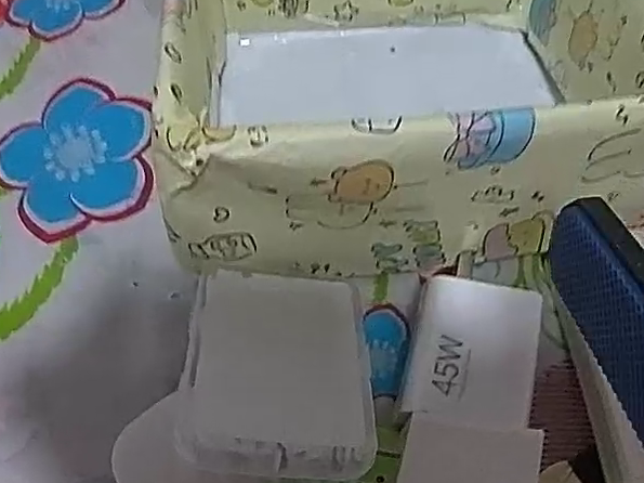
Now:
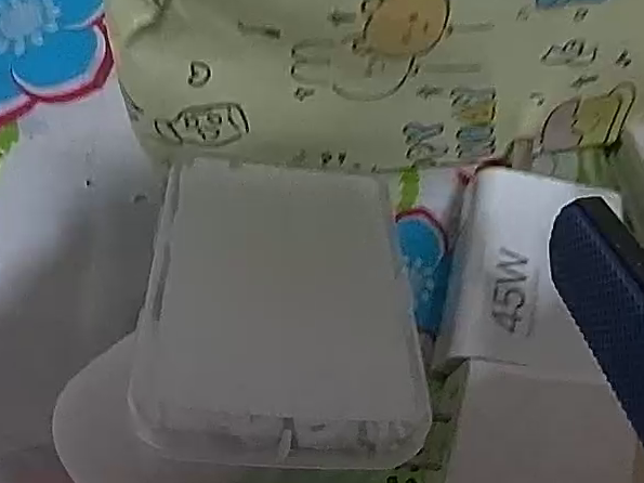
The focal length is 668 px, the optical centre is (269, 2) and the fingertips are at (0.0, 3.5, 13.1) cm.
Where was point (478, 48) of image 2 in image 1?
[420, 195]
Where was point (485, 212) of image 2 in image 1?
[432, 309]
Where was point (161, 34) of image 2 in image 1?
[195, 190]
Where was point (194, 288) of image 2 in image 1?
[219, 361]
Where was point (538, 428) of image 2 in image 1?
[463, 463]
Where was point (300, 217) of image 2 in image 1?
[293, 312]
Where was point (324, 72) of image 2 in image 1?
[309, 212]
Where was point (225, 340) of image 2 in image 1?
[240, 394]
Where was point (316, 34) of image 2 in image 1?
[302, 190]
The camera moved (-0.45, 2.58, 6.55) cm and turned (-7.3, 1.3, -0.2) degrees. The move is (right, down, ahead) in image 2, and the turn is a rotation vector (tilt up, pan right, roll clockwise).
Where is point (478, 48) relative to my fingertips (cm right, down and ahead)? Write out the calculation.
Same point in image 1: (420, 195)
Lens distortion: small
Corrected for the turn = (420, 195) rotated by (7.3, -1.3, 0.2) degrees = (400, 105)
Shift in x = 400 - 478 = -78 px
Pixels from centre = 400 - 269 = 131 px
Depth = (focal length * move right - pixels from centre * move ahead) / shift = (668 * (-0.45) - 131 * 6.55) / (-78) = (-300.6 - 858.05) / (-78) = -1158.65 / (-78) = 14.9 cm
Right of the camera ~ 4.9 cm
Down from the camera ~ 1.1 cm
From the fingertips = (right, down, depth) - fingertips = (4.9, 1.1, 14.9) - (0.0, 3.5, 13.1) = (4.9, -2.4, 1.8) cm
Would the fingertips close on that exact spot? no
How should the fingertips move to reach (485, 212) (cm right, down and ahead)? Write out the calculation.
Same point in image 1: (432, 309)
Lens distortion: large, but it mostly cancels out here
Corrected for the turn = (432, 309) rotated by (7.3, -1.3, 0.2) degrees = (408, 210)
Shift in x = 408 - 485 = -77 px
Pixels from centre = 408 - 269 = 139 px
Depth = (focal length * move right - pixels from centre * move ahead) / shift = (668 * (-0.45) - 139 * 6.55) / (-77) = (-300.6 - 910.45) / (-77) = -1211.05 / (-77) = 15.7 cm
Right of the camera ~ 5.5 cm
Down from the camera ~ 5.3 cm
From the fingertips = (right, down, depth) - fingertips = (5.5, 5.3, 15.7) - (0.0, 3.5, 13.1) = (5.5, 1.8, 2.6) cm
Would the fingertips close on that exact spot? no
